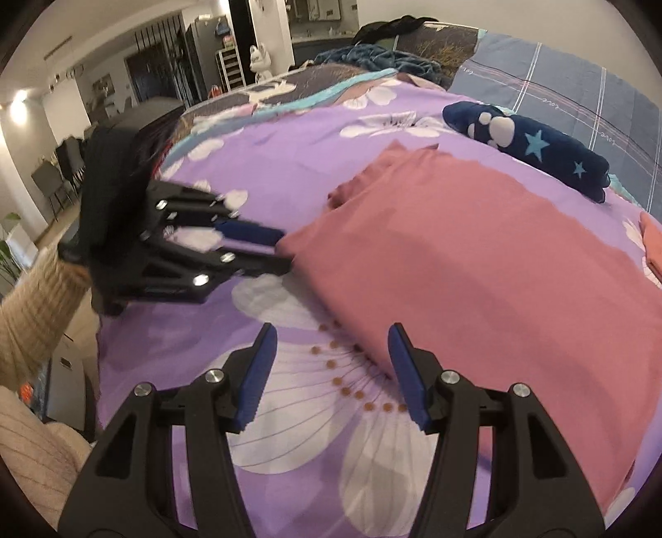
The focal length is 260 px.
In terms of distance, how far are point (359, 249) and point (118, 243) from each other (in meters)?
0.175

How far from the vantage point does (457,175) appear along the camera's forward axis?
0.264 metres

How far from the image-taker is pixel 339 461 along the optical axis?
4.27 inches

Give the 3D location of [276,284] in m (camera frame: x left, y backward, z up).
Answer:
(0.044, -0.200, -0.017)

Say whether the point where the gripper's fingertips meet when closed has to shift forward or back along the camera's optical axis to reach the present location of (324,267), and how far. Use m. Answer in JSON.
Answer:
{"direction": "forward", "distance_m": 0.059}

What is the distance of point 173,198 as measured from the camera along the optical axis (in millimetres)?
171

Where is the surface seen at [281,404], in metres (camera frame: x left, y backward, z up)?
(0.030, -0.134, -0.085)

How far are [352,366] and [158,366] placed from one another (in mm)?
162

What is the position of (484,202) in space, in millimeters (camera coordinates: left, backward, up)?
(-162, -229, 65)

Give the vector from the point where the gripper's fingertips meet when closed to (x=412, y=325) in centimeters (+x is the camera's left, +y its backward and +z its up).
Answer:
(-5.1, -2.4, -0.3)

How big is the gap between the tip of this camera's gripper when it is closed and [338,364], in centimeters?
3.5

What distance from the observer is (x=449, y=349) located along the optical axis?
0.139m

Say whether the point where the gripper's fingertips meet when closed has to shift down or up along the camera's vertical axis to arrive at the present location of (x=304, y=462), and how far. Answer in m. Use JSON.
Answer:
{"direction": "down", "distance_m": 0.074}

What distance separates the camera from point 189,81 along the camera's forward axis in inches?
120.06

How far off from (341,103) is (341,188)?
0.485 metres

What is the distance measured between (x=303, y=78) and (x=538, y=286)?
0.921 metres

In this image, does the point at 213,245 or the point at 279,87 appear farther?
the point at 279,87

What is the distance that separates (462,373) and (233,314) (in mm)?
169

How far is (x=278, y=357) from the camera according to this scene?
15.7cm

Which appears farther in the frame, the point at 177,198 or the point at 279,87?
the point at 279,87

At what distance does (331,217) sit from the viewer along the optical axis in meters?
0.222

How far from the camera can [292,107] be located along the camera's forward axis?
1.933ft

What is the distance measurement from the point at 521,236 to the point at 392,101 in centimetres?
57.3

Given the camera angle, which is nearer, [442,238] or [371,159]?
[442,238]

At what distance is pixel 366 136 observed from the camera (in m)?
0.408

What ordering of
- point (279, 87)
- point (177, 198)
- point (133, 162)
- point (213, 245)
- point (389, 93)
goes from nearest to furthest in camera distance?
1. point (133, 162)
2. point (177, 198)
3. point (213, 245)
4. point (389, 93)
5. point (279, 87)

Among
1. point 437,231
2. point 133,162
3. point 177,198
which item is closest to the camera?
point 133,162
